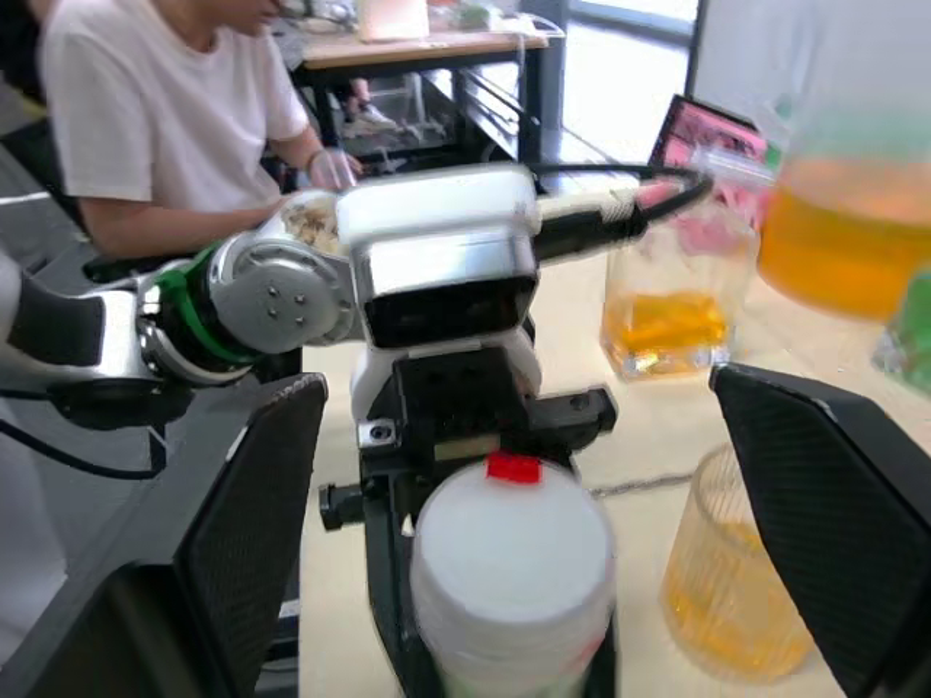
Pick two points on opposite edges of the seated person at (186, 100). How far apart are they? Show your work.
True span ≈ 38.6 cm
Endpoints: (59, 155), (282, 59)
Apparent span = √((282 − 59)² + (155 − 59)²) = 243 px
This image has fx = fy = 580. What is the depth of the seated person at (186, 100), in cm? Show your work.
Depth = focal length × true span ÷ apparent span = 580 × 38.6 ÷ 243 = 92.1 cm
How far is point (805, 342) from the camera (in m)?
0.478
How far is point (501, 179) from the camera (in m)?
0.138
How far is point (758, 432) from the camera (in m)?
0.089
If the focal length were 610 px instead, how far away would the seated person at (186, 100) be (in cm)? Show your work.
Depth = focal length × true span ÷ apparent span = 610 × 38.6 ÷ 243 = 96.9 cm
